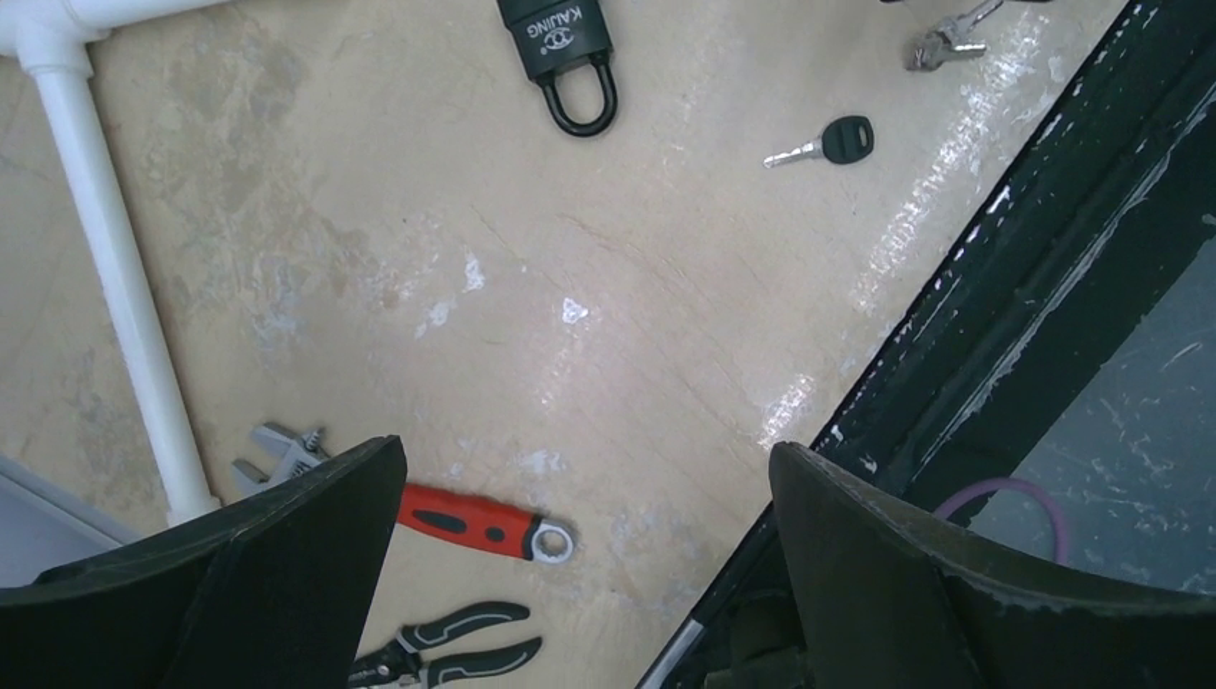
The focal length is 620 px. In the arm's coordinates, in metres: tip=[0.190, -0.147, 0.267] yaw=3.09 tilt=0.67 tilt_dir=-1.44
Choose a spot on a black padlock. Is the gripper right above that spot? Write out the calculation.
Black padlock: at (559, 29)
Spot straight below the gripper: (658, 317)
Gap right in the picture ≈ -0.057 m
Gap up in the picture ≈ 0.164 m
Picture right, in the arm's axes = (cos(yaw), sin(yaw)) = (cos(3.09), sin(3.09)) = (-0.999, 0.052)
Picture up, in the arm's axes = (-sin(yaw), cos(yaw)) = (-0.052, -0.999)
Move = gap right × picture right + gap up × picture up = -0.057 × (-0.999, 0.052) + 0.164 × (-0.052, -0.999) = (0.048, -0.167) m
New position = tip + move = (0.190, -0.147) + (0.048, -0.167) = (0.238, -0.314) m
Distance to move = √(0.048² + (-0.167)²) = 0.174 m
Lined up (within 0.02 m)? 0.174 ≥ 0.02, so no
